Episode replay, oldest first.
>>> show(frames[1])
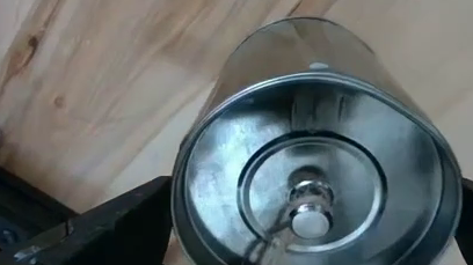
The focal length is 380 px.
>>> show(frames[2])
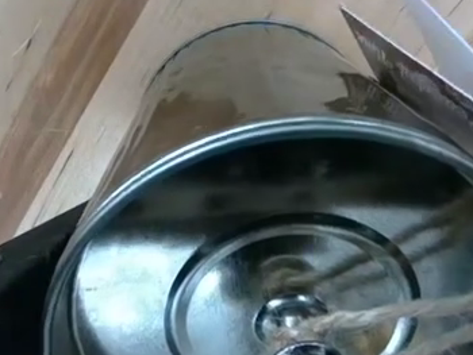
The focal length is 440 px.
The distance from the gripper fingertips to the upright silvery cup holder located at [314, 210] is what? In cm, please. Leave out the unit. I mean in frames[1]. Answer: 1.5
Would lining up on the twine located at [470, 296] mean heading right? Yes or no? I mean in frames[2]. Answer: Yes
